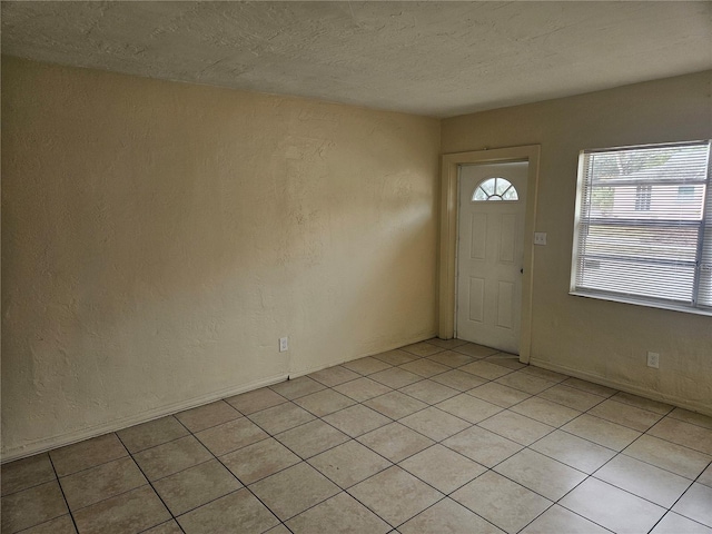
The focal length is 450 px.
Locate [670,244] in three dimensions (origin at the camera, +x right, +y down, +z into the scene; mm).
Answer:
(2307, -167, 3283)

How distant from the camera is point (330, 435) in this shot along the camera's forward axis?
2.96 meters

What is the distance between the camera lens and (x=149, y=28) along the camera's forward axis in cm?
218

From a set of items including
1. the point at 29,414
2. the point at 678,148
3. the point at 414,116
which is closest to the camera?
the point at 29,414

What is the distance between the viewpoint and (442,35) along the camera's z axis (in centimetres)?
230

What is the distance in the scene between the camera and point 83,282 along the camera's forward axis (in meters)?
2.84

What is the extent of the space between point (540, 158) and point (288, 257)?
2372mm

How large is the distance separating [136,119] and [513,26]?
236 centimetres

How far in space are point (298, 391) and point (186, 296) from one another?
1178 mm

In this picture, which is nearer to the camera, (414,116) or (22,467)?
(22,467)

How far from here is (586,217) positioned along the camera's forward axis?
3744mm

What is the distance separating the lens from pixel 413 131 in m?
4.55

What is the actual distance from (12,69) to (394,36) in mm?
2147

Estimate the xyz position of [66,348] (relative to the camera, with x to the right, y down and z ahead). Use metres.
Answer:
(-1.82, 0.51, 2.81)

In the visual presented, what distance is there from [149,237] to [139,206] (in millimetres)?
218

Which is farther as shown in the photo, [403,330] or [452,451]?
[403,330]

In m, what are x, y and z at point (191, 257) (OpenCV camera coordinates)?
(-1.20, -0.07, 3.27)

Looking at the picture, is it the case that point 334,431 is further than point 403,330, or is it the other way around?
point 403,330

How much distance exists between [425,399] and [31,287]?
9.07ft

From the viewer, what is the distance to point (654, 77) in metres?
3.15

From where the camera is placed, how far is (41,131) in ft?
8.66

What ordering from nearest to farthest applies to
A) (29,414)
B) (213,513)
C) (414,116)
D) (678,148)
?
(213,513)
(29,414)
(678,148)
(414,116)

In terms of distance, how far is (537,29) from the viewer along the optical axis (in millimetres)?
2242
